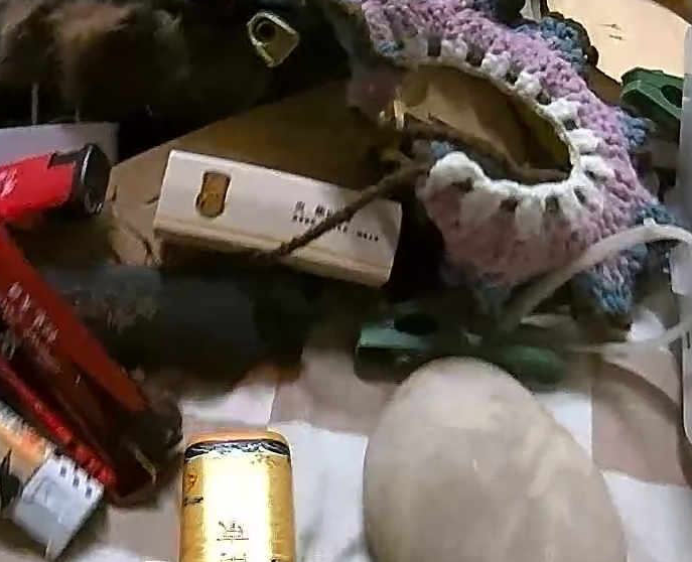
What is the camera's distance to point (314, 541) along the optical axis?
113mm

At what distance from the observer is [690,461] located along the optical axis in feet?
0.394

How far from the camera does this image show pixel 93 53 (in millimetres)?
125

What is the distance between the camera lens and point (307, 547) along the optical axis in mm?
112

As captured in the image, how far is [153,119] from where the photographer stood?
13.3cm

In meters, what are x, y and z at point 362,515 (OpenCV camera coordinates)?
(0.004, 0.045, 0.114)

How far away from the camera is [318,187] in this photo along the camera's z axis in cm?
11.8

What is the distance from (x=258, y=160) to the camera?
13.2cm

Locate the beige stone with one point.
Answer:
[489,515]

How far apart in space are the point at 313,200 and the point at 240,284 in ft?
0.074

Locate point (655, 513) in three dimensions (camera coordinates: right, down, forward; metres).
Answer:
(0.066, 0.043, 0.111)

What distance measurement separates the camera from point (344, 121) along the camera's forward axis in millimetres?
135
